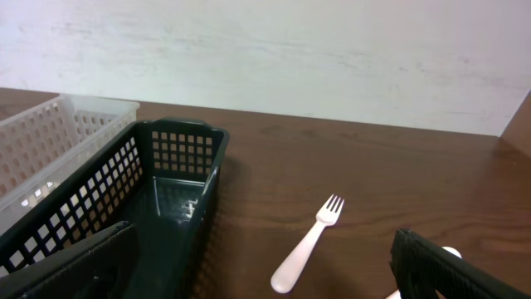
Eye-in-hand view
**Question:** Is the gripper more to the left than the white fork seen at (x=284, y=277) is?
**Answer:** Yes

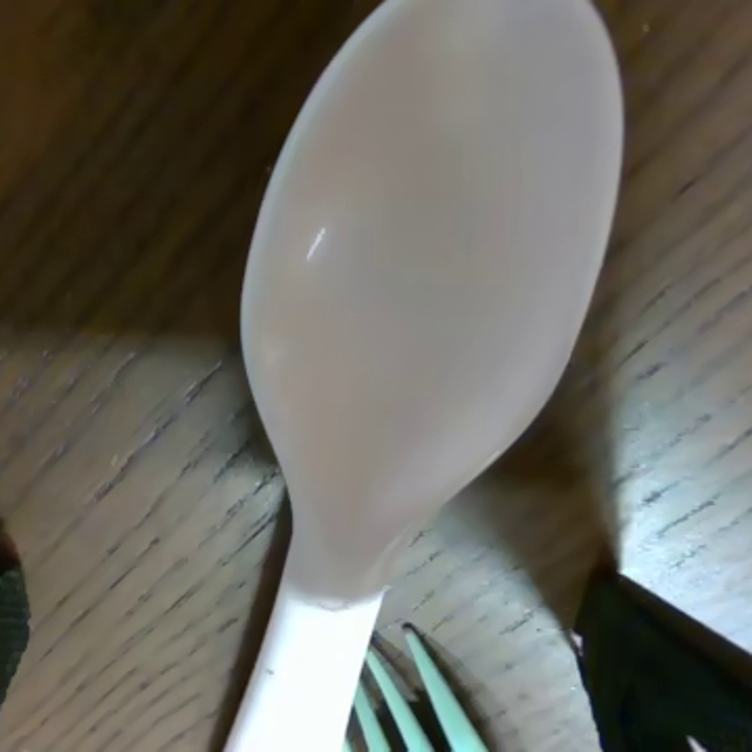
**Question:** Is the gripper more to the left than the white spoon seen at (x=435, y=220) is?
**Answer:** Yes

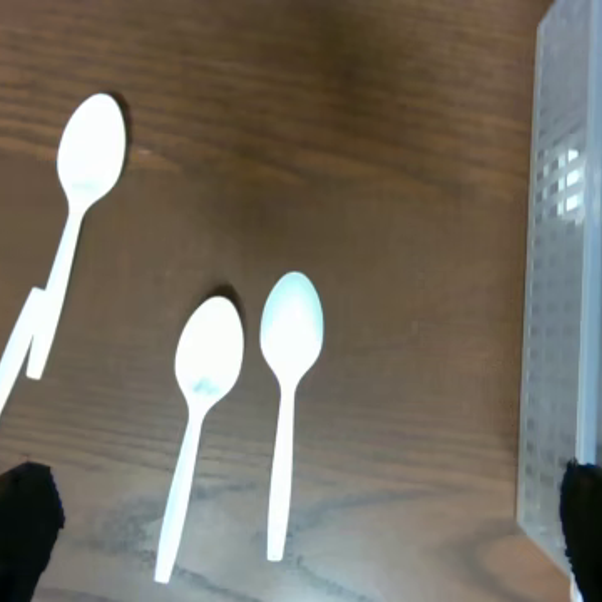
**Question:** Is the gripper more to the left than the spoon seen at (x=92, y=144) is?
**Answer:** No

